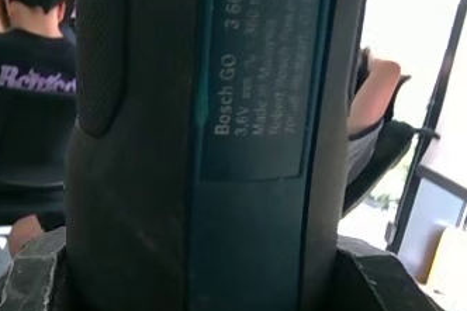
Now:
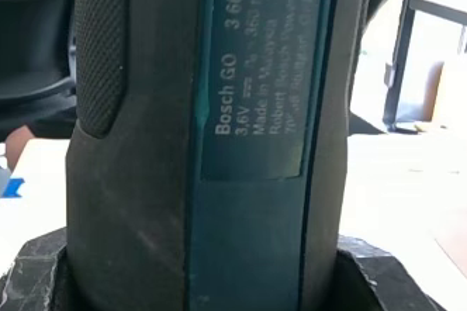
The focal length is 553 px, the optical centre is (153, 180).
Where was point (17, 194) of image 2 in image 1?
hidden
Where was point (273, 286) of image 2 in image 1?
on the gripper
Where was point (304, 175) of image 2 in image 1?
on the gripper
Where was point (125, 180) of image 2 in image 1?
on the gripper
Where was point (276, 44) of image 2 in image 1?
on the gripper
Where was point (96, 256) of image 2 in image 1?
on the gripper
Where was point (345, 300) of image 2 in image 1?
on the gripper
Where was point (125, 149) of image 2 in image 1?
on the gripper
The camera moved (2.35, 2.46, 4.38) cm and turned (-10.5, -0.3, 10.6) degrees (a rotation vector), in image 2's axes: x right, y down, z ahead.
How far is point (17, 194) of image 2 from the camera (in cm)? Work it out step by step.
Match in image 1: hidden, so can't triangulate
Depth by eye ≈ 56.2 cm
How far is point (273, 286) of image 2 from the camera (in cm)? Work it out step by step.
Match in image 1: it moves with the camera, so can't triangulate
Depth by eye ≈ 6.8 cm
